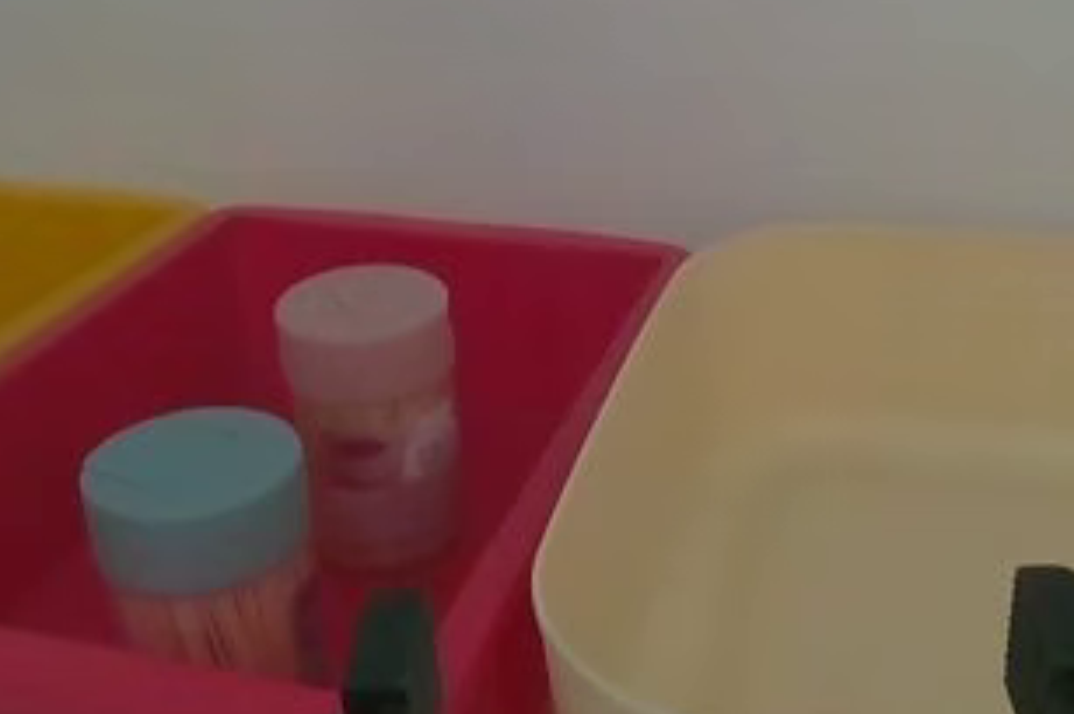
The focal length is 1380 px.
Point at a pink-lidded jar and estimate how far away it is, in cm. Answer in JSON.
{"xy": [365, 334], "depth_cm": 37.5}
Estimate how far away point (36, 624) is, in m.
0.386
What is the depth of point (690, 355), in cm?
43.2
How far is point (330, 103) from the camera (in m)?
0.519
